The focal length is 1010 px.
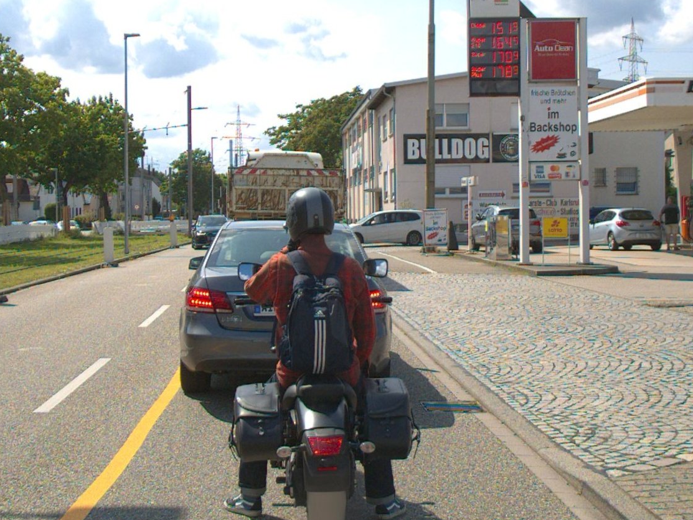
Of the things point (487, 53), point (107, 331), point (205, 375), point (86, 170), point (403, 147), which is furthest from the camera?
point (86, 170)

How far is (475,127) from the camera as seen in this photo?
164 feet

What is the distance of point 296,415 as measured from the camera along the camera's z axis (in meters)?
4.65

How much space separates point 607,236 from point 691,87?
9185 millimetres

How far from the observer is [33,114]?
58.7 m

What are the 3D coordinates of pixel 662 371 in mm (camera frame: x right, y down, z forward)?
(2927, 977, 9482)

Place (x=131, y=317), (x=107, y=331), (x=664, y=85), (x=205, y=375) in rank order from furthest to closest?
(x=664, y=85) → (x=131, y=317) → (x=107, y=331) → (x=205, y=375)

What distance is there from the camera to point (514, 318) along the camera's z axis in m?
14.4

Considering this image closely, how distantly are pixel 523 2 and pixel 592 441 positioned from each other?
20363 millimetres

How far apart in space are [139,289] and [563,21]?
41.8 feet

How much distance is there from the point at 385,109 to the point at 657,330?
42731 millimetres

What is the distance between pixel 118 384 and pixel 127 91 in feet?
110

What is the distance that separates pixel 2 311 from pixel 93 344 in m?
5.37

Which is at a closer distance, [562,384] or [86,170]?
[562,384]

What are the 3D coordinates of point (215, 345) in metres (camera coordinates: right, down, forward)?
(-1.02, 0.64, 7.84)

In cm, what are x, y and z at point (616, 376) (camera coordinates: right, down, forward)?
(247, 101, 936)

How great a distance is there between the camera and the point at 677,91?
28.8 metres

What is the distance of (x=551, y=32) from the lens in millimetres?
25648

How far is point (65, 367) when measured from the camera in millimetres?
10249

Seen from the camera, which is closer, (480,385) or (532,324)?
(480,385)

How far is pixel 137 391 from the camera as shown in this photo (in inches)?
349

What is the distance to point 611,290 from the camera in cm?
1854
